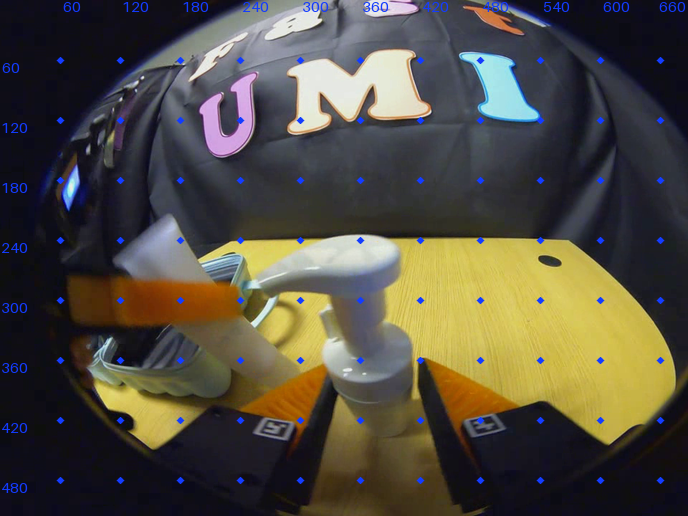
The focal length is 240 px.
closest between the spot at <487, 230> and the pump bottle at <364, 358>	pump bottle at <364, 358>
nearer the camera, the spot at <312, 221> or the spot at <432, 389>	spot at <432, 389>
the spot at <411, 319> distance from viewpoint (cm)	29.5
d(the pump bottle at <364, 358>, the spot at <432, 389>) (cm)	4.7
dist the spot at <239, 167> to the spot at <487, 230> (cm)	75.4
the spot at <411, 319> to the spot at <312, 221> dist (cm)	44.9
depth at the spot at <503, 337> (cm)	21.7
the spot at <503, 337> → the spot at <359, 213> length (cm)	47.8
